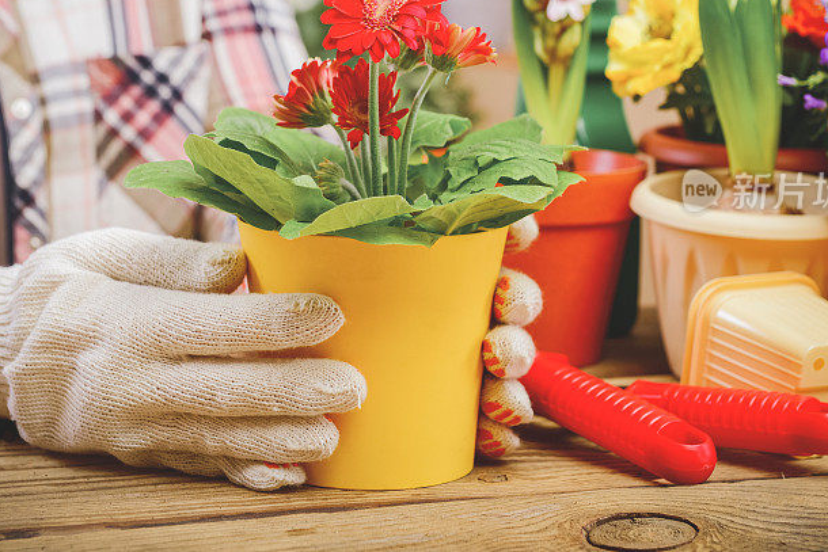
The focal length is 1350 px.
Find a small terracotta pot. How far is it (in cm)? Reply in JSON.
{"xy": [581, 252], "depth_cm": 77.9}
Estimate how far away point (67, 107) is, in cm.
95.8
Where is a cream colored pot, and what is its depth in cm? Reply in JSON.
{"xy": [741, 240], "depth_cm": 74.0}
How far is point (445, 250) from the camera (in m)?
0.596
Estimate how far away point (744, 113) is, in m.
0.767
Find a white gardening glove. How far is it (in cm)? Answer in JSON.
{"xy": [145, 356], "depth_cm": 61.0}
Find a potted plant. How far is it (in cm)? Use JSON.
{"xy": [379, 213], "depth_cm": 56.4}
